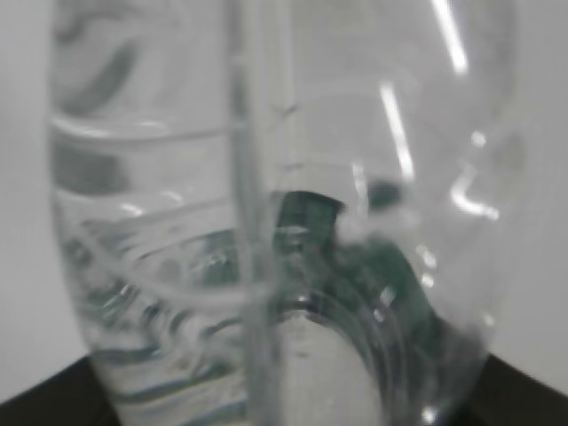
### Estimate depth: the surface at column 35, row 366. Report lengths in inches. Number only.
11.8

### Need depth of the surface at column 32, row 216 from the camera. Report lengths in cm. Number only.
30.3

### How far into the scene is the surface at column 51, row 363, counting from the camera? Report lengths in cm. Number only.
31.8

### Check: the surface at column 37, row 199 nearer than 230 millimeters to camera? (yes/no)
no

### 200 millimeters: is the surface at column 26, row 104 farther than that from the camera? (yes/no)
yes

